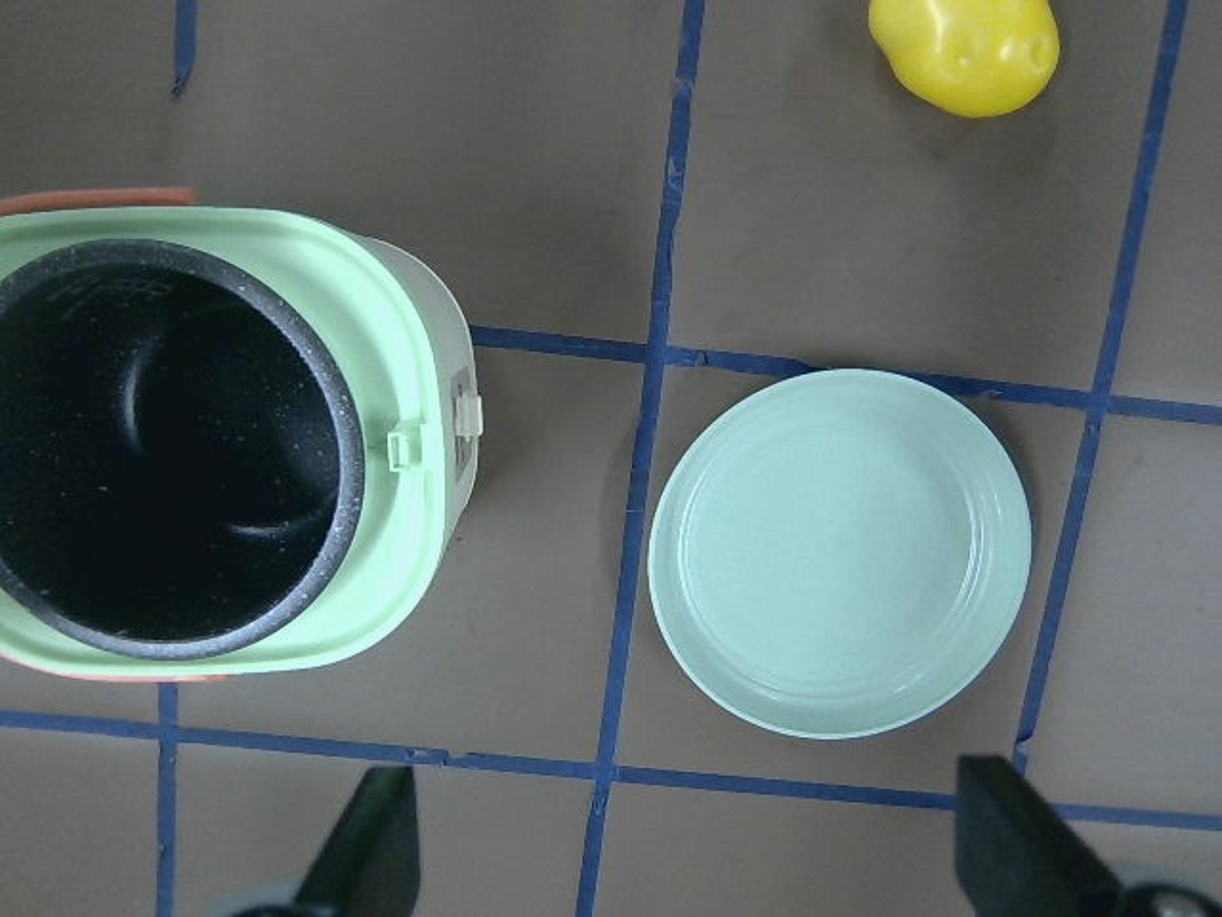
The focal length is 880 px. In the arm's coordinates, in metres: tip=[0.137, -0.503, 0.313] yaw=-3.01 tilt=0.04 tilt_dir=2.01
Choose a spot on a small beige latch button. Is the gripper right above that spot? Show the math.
Small beige latch button: at (405, 453)
Where the gripper would land: (631, 487)
Error right in the picture ≈ -0.078 m
Error up in the picture ≈ 0.045 m
Picture right, in the arm's axes = (cos(yaw), sin(yaw)) = (cos(-3.01), sin(-3.01)) = (-0.991, -0.131)
Picture up, in the arm's axes = (-sin(yaw), cos(yaw)) = (0.131, -0.991)
Move = error right × picture right + error up × picture up = -0.078 × (-0.991, -0.131) + 0.045 × (0.131, -0.991) = (0.083, -0.034) m
Goal = tip + move = (0.137, -0.503) + (0.083, -0.034) = (0.220, -0.537) m
Distance to move = √(0.083² + (-0.034)²) = 0.090 m
Lined up (within 0.02 m)? 0.090 ≥ 0.02, so no
